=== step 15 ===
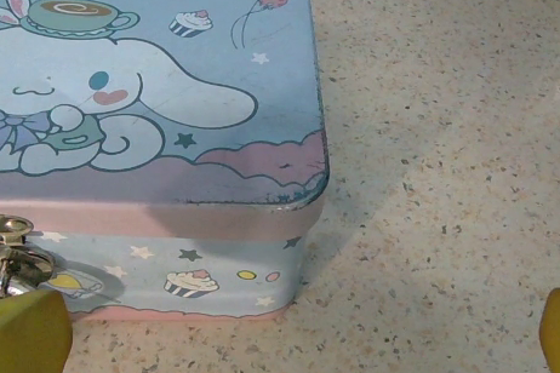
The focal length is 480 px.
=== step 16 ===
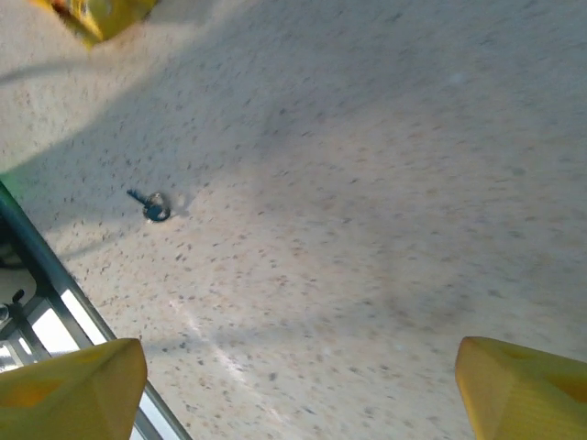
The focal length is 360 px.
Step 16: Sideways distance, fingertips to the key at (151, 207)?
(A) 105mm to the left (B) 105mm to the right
A
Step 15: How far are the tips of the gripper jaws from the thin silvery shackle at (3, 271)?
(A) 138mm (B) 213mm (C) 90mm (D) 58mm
C
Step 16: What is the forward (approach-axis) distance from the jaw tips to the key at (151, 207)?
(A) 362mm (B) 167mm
B
